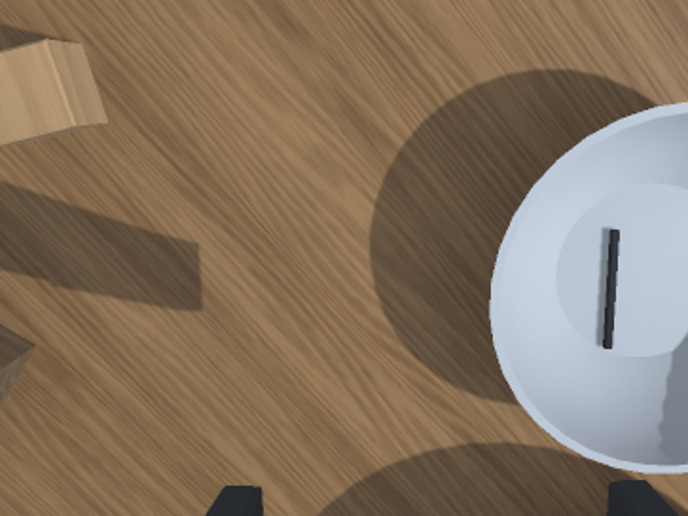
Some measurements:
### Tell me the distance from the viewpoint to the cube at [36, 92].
roughly 215 millimeters

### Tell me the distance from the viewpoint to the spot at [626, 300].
roughly 238 millimeters

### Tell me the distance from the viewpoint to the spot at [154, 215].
roughly 248 millimeters

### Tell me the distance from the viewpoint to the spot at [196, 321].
roughly 256 millimeters

